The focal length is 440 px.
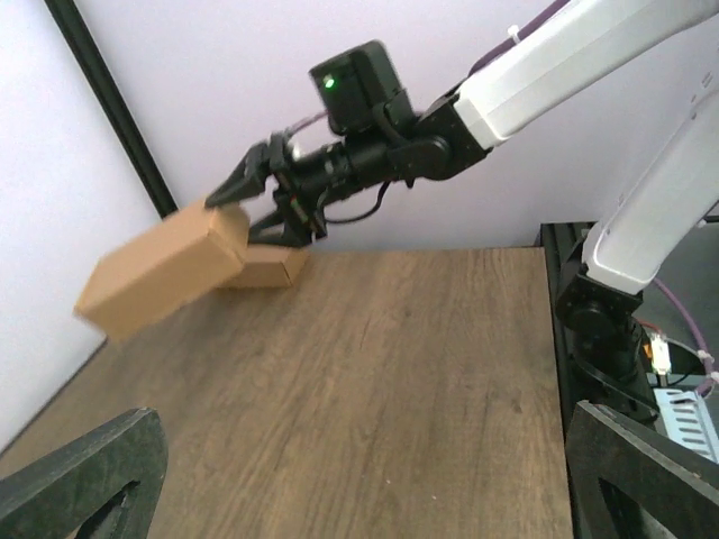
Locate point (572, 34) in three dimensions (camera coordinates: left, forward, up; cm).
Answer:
(-14.5, 30.2, 16.6)

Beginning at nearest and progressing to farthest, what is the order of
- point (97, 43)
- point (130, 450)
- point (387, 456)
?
point (130, 450) < point (387, 456) < point (97, 43)

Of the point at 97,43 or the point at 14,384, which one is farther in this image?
the point at 97,43

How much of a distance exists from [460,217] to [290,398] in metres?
0.432

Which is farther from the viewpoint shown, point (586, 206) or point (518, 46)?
point (586, 206)

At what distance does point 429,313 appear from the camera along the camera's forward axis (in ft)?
2.089

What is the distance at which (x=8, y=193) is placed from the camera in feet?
2.078

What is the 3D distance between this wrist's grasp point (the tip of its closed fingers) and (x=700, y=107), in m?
0.351

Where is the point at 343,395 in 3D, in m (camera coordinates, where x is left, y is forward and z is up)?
(0.026, 0.549, -0.153)

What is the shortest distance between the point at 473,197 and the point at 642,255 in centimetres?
39.6

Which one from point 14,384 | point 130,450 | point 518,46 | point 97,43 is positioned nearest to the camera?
point 130,450

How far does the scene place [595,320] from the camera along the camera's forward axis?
42.1 centimetres

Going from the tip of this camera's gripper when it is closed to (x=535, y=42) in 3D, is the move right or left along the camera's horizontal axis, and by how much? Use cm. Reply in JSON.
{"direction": "right", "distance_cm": 12.3}

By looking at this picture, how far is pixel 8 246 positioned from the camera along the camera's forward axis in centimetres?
63.2

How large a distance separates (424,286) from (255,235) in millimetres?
309

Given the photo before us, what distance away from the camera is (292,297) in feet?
2.424

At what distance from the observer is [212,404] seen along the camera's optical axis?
582 mm

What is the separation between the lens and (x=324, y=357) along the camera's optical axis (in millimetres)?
609

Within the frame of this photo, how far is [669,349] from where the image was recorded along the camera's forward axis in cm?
50.1

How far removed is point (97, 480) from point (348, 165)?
0.374 metres

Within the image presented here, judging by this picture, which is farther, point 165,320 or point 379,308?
point 165,320

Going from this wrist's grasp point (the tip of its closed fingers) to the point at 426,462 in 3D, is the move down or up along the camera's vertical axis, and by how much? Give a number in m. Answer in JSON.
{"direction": "down", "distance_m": 0.162}

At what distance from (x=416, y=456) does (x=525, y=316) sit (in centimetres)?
24.8

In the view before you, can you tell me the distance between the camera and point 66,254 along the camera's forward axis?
0.717 meters

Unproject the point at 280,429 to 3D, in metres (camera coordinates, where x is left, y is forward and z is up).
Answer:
(0.101, 0.528, -0.188)

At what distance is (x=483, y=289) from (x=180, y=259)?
1.398 ft

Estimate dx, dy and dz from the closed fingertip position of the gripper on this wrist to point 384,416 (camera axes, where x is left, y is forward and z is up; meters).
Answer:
(-0.024, 0.419, -0.132)
